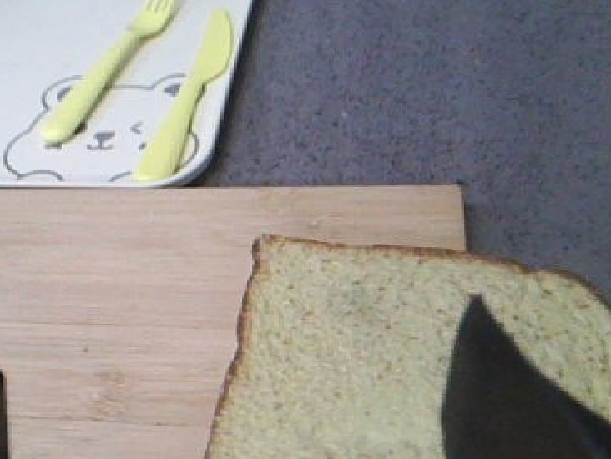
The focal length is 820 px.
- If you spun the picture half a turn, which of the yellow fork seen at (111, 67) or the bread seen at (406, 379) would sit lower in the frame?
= the yellow fork
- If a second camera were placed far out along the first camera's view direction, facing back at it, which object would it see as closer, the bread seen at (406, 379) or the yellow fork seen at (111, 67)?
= the yellow fork
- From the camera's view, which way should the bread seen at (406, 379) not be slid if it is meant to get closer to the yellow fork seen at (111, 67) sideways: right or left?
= right
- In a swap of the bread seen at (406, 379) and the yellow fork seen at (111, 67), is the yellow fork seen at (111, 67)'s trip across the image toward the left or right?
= right
